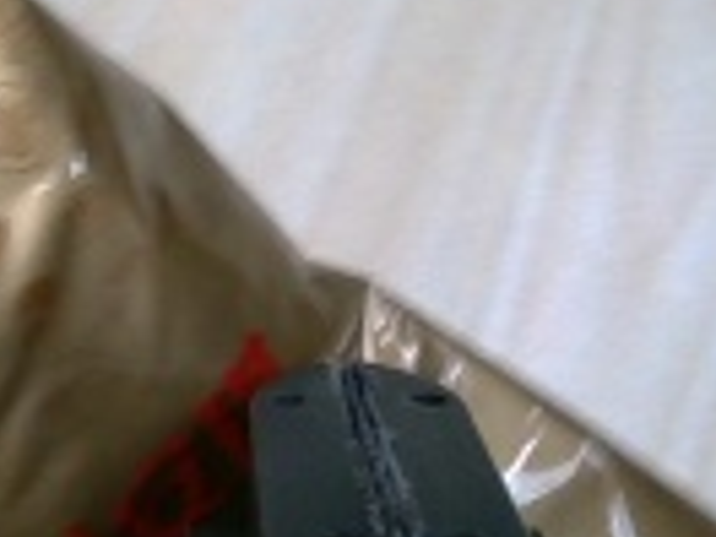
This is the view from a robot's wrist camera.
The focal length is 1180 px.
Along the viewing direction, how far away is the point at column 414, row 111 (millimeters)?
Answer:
Depth: 138 millimeters.
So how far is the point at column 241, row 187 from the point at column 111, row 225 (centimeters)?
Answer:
Roughly 1.8 centimeters.
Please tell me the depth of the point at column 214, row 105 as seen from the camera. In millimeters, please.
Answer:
Roughly 129 millimeters.
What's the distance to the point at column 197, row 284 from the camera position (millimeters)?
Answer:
99 millimeters.
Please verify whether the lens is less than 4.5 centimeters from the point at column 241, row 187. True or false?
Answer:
False
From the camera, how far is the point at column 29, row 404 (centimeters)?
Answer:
About 9.2 centimeters from the camera.
